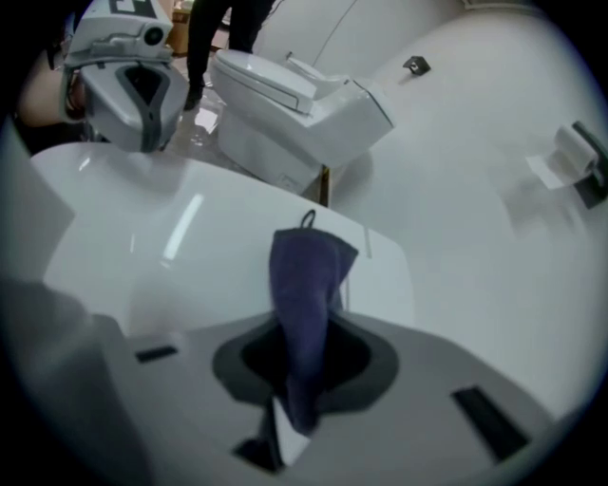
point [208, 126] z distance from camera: 61.6 centimetres.
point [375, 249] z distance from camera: 20.3 centimetres.
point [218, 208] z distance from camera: 10.1 centimetres.
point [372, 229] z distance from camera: 54.1 centimetres.
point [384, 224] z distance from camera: 50.0 centimetres.
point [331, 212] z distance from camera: 17.3 centimetres.
